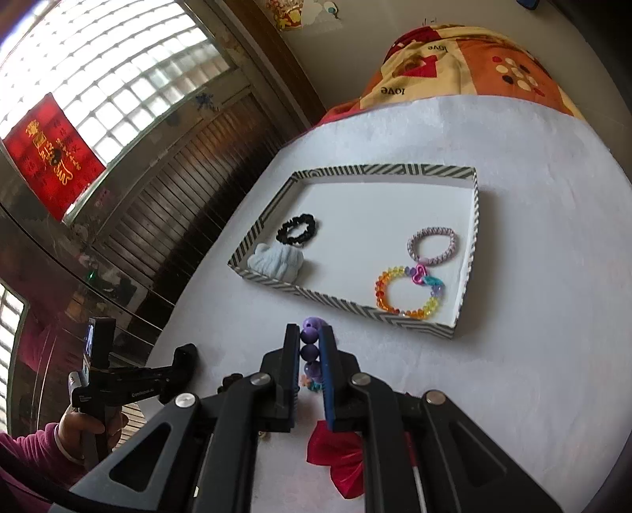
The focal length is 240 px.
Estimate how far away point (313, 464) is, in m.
0.167
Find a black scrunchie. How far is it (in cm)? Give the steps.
Position in the image: (308, 219)
Opposite edges: (278, 241), (314, 221)
Size in the image = sqrt((314 - 278)^2 + (241 - 221)^2) = 41 px
Actual size: about 6.5 cm
Distance = focal length * actual size / size in the image = 240 * 6.5 / 41 = 38.0 cm
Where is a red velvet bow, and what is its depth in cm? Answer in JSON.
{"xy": [339, 451], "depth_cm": 16.4}
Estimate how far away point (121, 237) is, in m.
0.423
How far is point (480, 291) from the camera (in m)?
0.201
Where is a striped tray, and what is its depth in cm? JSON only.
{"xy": [260, 232], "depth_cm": 40.8}
